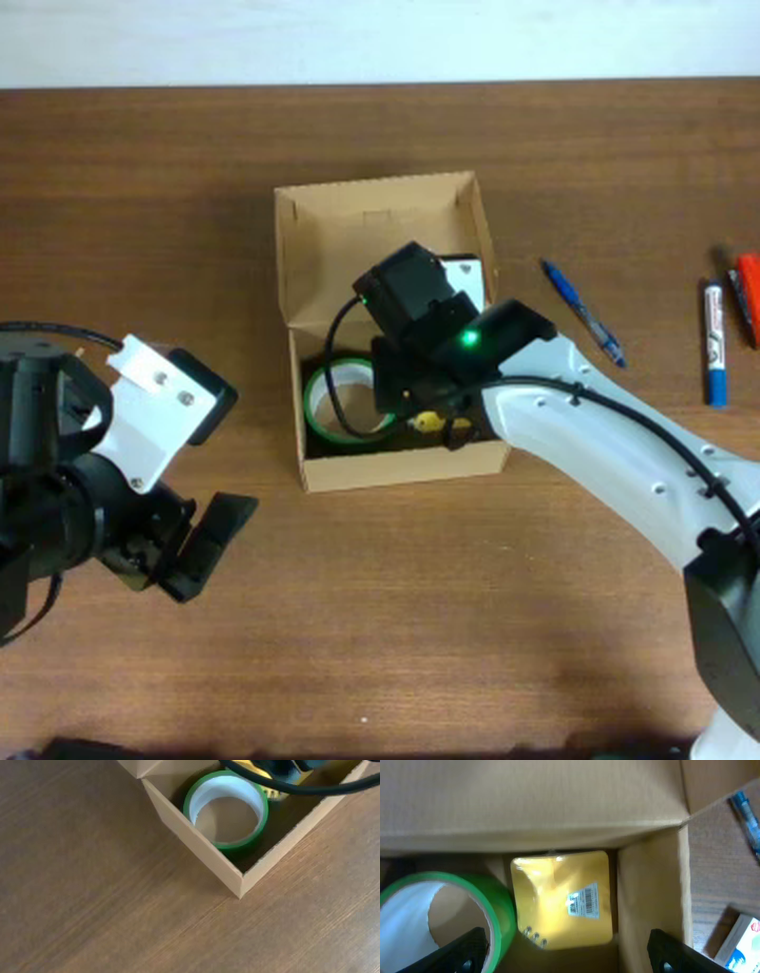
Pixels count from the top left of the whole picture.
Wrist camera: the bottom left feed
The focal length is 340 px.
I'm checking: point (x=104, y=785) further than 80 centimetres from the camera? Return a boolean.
False

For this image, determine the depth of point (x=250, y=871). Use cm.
30.0

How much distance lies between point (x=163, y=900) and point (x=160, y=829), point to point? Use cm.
8.5

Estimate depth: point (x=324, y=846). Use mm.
390

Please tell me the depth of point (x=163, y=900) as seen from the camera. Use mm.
399

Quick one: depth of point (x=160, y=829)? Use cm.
42.2

